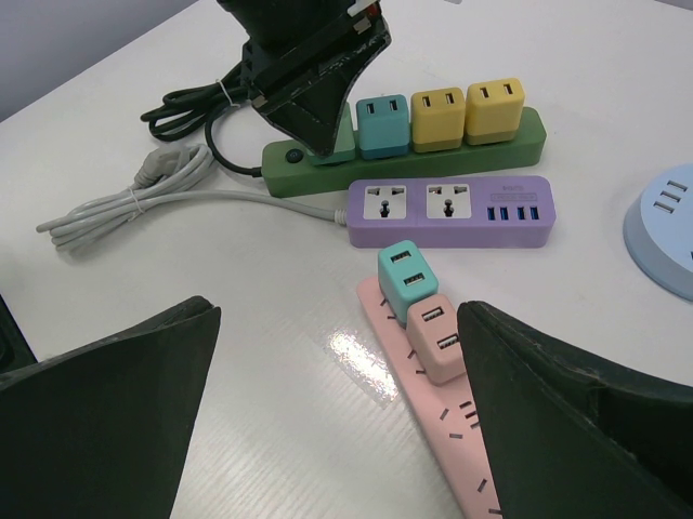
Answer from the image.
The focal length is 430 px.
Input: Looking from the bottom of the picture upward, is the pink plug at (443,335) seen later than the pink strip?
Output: yes
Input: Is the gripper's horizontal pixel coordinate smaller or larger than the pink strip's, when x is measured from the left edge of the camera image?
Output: smaller
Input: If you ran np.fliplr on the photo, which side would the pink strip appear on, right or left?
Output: left
